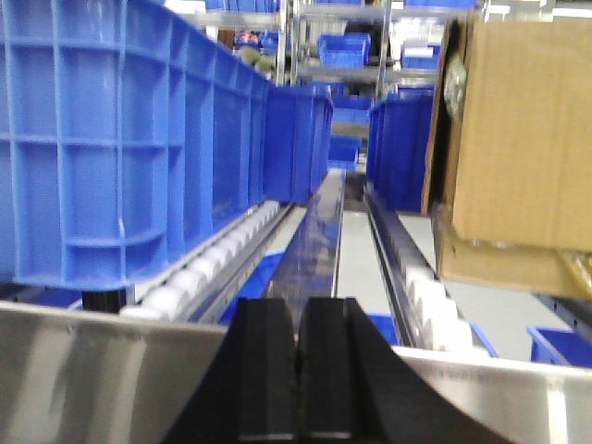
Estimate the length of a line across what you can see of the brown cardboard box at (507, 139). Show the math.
Real span ~ 18.9 cm
Edge pixels: (507, 18), (507, 287)
Apparent span = 287 - 18 = 269 px
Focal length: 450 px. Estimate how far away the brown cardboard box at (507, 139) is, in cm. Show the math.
Distance = focal length * real span / apparent span = 450 * 18.9 / 269 = 31.6 cm
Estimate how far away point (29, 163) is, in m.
0.24
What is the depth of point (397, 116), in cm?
64.6
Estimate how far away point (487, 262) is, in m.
0.34
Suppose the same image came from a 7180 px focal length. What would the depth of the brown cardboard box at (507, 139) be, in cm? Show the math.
Distance = focal length * real span / apparent span = 7180 * 18.9 / 269 = 504.5 cm
